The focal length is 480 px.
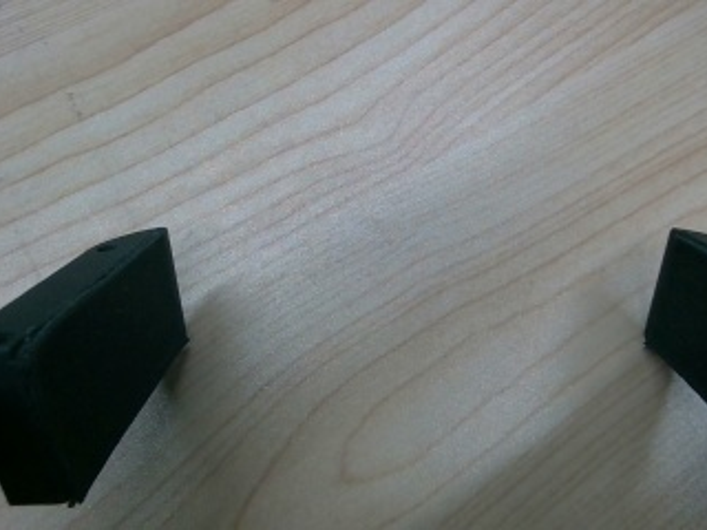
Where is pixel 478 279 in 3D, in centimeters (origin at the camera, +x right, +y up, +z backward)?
(2.7, -0.3, -10.1)

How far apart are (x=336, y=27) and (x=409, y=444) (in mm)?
105

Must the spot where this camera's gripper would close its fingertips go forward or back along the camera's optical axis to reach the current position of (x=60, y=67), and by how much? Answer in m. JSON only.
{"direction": "forward", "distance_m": 0.018}

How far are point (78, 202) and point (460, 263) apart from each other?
8.6cm

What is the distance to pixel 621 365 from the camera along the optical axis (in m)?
0.09

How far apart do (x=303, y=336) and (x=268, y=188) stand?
0.04m

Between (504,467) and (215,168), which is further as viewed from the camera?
(215,168)

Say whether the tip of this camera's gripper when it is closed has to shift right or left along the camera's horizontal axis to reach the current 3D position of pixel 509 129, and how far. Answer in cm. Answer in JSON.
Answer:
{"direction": "right", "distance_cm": 2.6}

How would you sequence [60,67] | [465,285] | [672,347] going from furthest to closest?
[60,67], [465,285], [672,347]

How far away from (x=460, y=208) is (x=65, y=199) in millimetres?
89

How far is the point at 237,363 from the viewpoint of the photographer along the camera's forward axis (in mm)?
97

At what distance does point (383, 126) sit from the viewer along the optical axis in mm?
115

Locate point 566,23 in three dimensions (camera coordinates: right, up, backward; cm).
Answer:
(5.7, 6.5, -12.4)

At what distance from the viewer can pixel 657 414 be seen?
0.09 metres

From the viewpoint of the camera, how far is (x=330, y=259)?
0.10 meters

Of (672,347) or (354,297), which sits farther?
(354,297)

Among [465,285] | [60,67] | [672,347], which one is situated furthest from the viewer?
[60,67]

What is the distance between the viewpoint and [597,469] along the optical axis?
0.284 ft

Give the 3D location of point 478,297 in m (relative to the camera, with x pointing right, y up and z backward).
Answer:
(0.026, -0.007, -0.099)

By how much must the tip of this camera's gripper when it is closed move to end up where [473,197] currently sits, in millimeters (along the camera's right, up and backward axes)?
(16, 11, 0)

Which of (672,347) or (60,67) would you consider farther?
(60,67)

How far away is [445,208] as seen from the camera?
107mm

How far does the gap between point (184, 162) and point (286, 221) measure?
2.9 centimetres

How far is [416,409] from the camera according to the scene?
92 mm

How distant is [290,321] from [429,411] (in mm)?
33

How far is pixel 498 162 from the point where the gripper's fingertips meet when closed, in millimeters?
30

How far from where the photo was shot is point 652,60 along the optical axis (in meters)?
0.12
